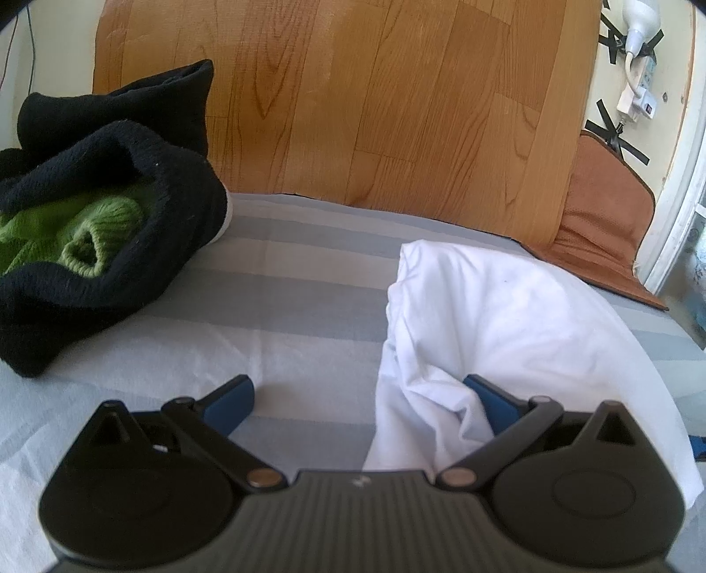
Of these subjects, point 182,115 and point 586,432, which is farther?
point 182,115

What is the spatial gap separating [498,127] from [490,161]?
5.6 cm

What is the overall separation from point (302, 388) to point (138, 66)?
0.458m

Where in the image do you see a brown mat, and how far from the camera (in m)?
(605, 220), 0.510 m

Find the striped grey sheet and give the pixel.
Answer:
(287, 299)

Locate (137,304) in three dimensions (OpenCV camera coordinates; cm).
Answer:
(-12.4, 0.1, 15.5)

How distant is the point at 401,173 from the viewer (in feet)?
1.428

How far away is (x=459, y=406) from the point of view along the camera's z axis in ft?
0.413

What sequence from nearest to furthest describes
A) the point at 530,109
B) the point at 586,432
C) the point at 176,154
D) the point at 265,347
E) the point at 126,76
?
the point at 586,432, the point at 176,154, the point at 265,347, the point at 126,76, the point at 530,109

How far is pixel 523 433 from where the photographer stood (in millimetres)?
74

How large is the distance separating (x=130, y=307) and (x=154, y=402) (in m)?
0.066

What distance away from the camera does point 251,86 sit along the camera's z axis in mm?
338

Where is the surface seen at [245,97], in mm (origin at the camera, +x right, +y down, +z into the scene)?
(-146, -263, 345)

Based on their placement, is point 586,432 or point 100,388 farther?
point 100,388

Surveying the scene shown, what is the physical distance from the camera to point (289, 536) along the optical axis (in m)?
0.044

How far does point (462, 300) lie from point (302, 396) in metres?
0.097

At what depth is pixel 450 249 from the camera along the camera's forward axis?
18.0 centimetres

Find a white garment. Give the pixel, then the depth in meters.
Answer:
(508, 317), 0.171 meters

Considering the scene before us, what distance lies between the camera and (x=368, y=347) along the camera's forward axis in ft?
0.643

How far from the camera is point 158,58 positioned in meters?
0.279
